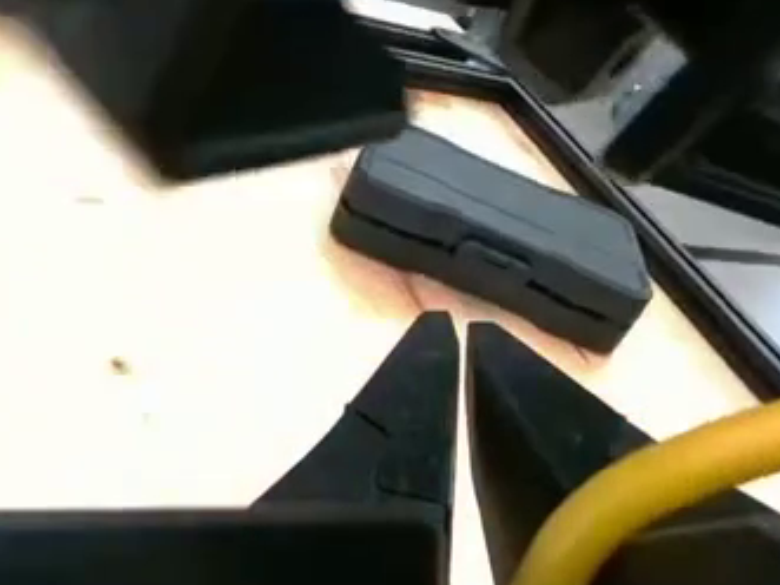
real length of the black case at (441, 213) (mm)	150
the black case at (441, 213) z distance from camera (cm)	35.3
